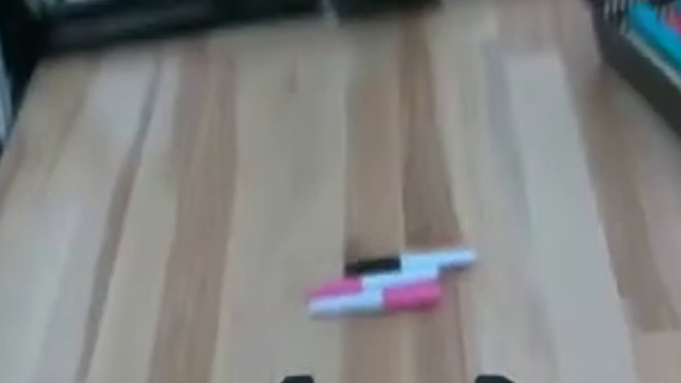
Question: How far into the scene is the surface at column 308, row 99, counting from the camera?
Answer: 64.3 centimetres

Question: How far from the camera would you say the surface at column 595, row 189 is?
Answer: 51.9 centimetres

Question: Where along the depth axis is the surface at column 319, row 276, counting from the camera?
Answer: 51.6 centimetres

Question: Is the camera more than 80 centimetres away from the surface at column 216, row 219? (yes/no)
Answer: no

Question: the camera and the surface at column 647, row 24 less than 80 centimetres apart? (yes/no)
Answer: yes

